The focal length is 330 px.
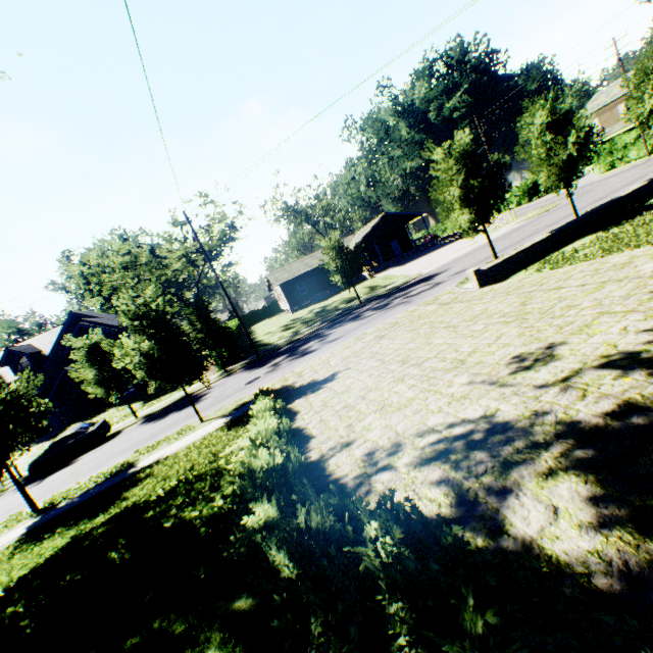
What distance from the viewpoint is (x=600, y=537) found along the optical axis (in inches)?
93.9

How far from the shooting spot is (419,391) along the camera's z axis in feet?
21.0

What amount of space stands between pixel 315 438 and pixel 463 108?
81.6 m

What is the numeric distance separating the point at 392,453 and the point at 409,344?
6.48m

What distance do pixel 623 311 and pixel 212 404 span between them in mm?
16796

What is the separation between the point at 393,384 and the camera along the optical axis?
760 cm

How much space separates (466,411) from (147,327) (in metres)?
12.2

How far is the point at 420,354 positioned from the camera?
8.89 meters

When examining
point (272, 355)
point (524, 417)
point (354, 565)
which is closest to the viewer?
point (354, 565)

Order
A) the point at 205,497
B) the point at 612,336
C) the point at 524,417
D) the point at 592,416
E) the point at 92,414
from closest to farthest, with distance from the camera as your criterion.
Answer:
the point at 592,416 < the point at 524,417 < the point at 612,336 < the point at 205,497 < the point at 92,414

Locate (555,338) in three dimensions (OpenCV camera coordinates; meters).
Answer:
(4.00, 0.20, 5.70)

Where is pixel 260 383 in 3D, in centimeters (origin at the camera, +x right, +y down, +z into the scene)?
(-340, 292, 1686)

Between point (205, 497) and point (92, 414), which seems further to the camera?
point (92, 414)

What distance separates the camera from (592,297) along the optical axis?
6.74m

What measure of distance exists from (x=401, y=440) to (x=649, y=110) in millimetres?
27626

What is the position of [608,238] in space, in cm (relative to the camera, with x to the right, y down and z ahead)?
(1069, -335, 1238)

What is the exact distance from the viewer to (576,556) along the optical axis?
2338 millimetres

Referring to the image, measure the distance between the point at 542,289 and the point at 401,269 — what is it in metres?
27.6

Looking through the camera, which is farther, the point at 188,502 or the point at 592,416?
the point at 188,502

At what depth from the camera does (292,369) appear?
16.3 m

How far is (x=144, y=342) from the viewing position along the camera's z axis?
13.4 m

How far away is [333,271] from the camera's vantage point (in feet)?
85.1

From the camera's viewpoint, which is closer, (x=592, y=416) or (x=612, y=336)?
(x=592, y=416)
